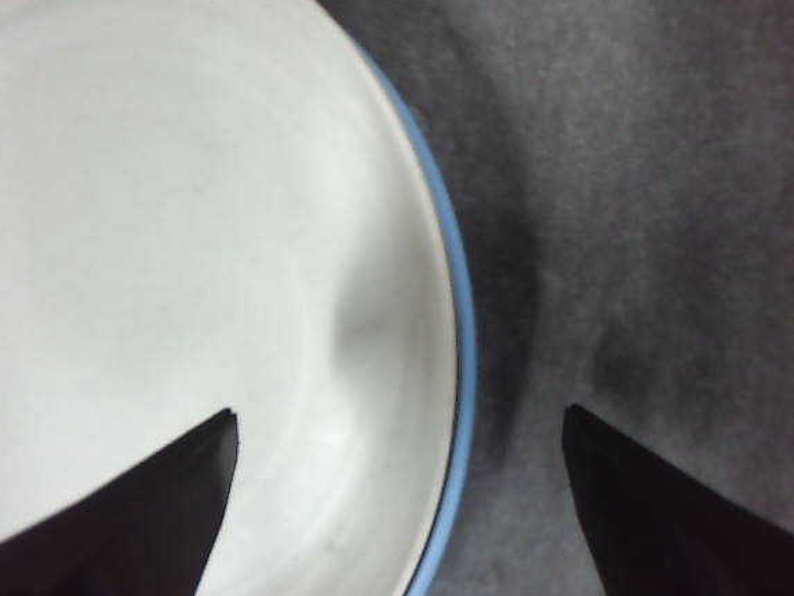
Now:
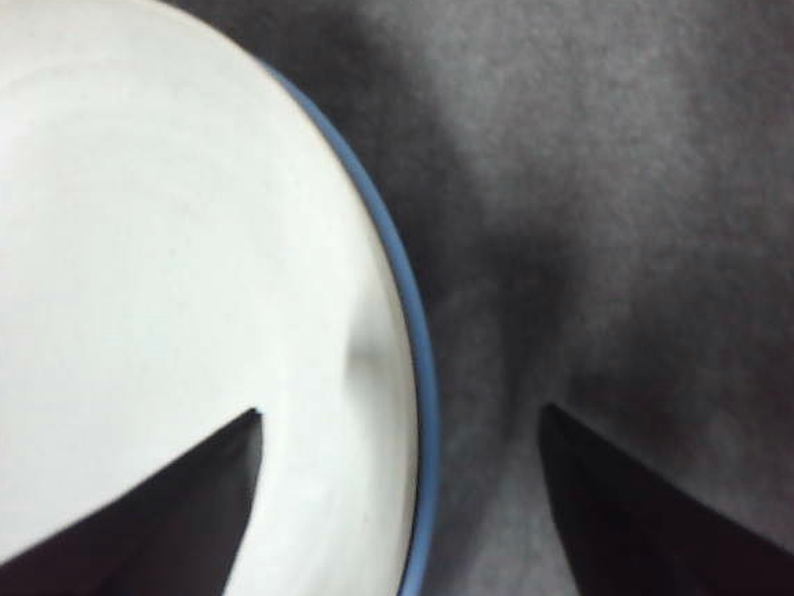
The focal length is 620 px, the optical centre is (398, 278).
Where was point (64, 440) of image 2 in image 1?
out of view
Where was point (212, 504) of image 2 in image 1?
on the gripper
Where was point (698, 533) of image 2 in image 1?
on the gripper
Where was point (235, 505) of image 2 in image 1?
on the gripper
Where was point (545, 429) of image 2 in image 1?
on the gripper
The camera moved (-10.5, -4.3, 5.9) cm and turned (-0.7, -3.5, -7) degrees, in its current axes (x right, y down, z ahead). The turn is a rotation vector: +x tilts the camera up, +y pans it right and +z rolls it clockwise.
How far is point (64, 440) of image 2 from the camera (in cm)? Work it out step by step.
Same point in image 1: out of view, so can't triangulate
Depth by eye ≈ 17.8 cm
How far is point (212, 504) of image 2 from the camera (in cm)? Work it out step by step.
Same point in image 1: it moves with the camera, so can't triangulate
Depth by eye ≈ 9.8 cm
